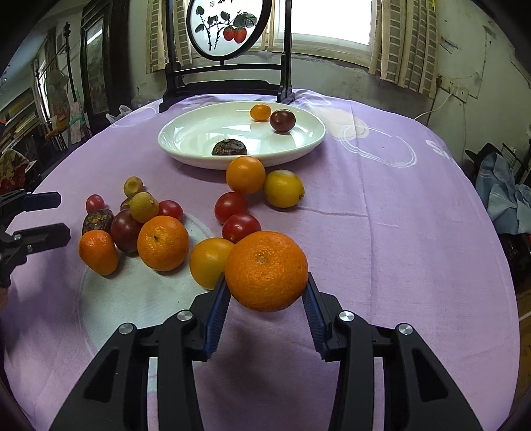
Operator: Looking at this photo, is the small smooth orange tomato at (261, 111) or the round orange at (266, 268) farther from where the picture was taken?
Robot: The small smooth orange tomato.
Operator: Width of the round orange at (266, 268) please. I need it in millimeters.
Robot: 44 millimeters.
Operator: What's the distance from my viewpoint to the yellow fruit at (282, 186)? I need it in millimeters.
Robot: 185 millimeters.
Operator: What does the yellow fruit at (282, 186) measure across? I need it in millimeters.
Robot: 38 millimeters.
